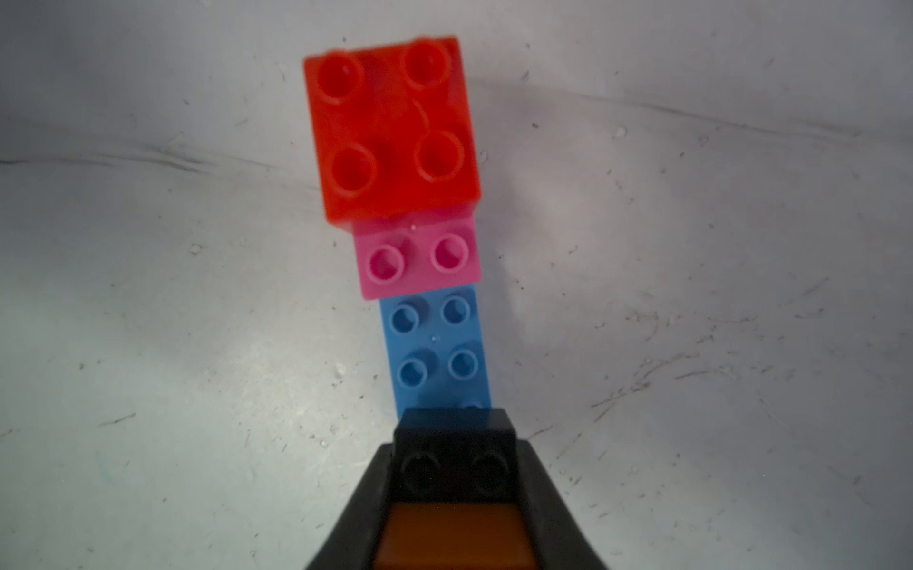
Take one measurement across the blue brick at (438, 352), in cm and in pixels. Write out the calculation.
Physical size ≈ 3.0 cm
Endpoints: (388, 360), (483, 346)
Size in the image = sqrt((483 - 388)^2 + (360 - 346)^2) = 96 px
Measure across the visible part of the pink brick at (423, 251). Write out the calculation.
Physical size ≈ 3.4 cm
Endpoints: (357, 262), (477, 243)
Size in the image = sqrt((477 - 357)^2 + (262 - 243)^2) = 121 px
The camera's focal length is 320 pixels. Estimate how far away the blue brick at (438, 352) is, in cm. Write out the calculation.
Distance from the camera = focal length * physical size / size in the image = 320 * 3.0 / 96 = 10.0 cm
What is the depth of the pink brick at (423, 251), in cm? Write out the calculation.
Distance from the camera = focal length * physical size / size in the image = 320 * 3.4 / 121 = 9.0 cm
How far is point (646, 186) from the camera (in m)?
0.131
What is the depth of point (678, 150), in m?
0.131
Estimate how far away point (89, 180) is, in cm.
12.1
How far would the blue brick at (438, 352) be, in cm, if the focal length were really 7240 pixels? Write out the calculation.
Distance from the camera = focal length * physical size / size in the image = 7240 * 3.0 / 96 = 226.2 cm
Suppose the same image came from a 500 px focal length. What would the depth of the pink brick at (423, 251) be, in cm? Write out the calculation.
Distance from the camera = focal length * physical size / size in the image = 500 * 3.4 / 121 = 14.0 cm
